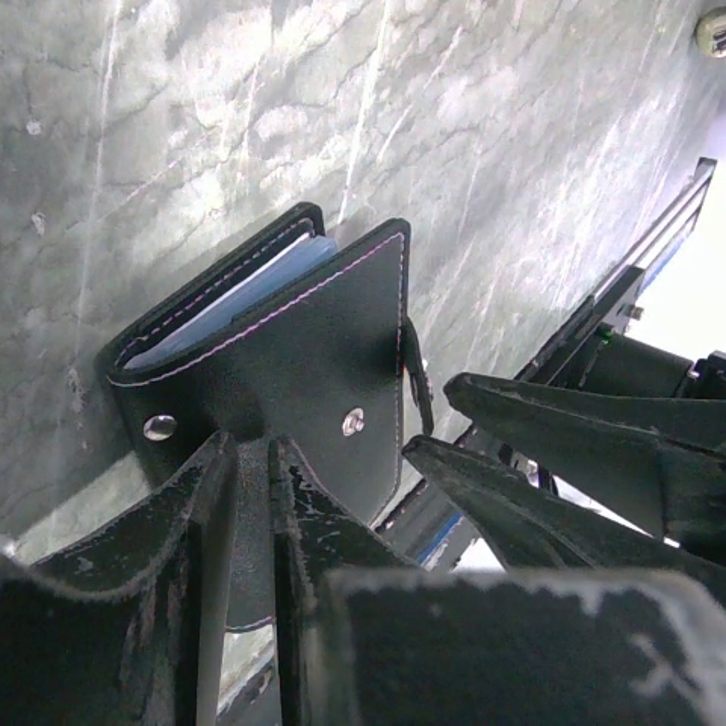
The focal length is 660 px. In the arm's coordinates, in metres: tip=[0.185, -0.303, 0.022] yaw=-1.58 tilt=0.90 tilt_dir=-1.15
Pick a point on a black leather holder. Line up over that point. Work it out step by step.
Black leather holder: at (298, 366)
Spot straight below the gripper: (192, 410)
Error right in the image ≈ 0.017 m
Error up in the image ≈ 0.013 m
Image right, in the arm's axes = (cos(yaw), sin(yaw)) = (cos(-1.58), sin(-1.58)) = (-0.009, -1.000)
Image up, in the arm's axes = (-sin(yaw), cos(yaw)) = (1.000, -0.009)
Move = error right × image right + error up × image up = 0.017 × (-0.009, -1.000) + 0.013 × (1.000, -0.009) = (0.013, -0.017) m
Target = tip + move = (0.185, -0.303) + (0.013, -0.017) = (0.198, -0.320) m
Distance to move = √(0.013² + (-0.017)²) = 0.021 m
Lined up to begin with (within 0.02 m)? 0.021 ≥ 0.02, so no
